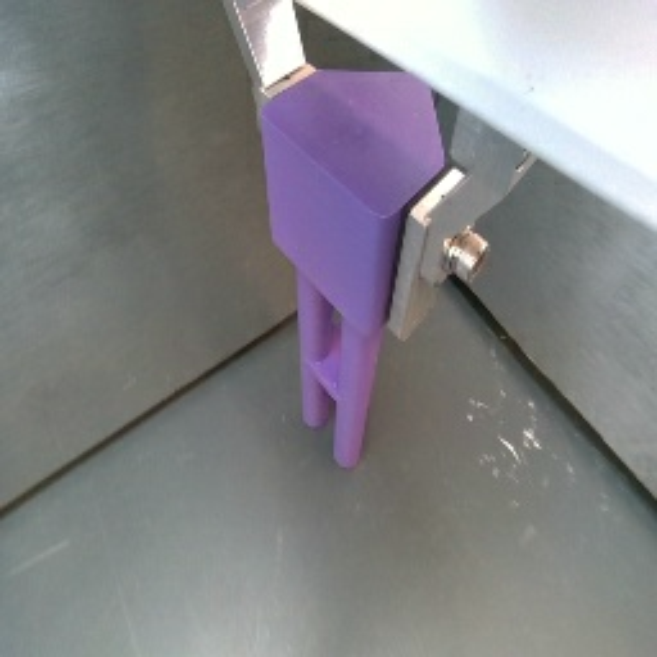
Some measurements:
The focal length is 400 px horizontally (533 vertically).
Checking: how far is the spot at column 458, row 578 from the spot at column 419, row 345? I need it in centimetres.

11.0 cm

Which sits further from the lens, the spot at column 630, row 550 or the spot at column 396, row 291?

the spot at column 630, row 550

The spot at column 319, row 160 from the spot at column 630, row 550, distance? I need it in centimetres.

22.8 cm

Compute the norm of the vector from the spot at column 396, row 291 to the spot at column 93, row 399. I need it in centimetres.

18.0 cm

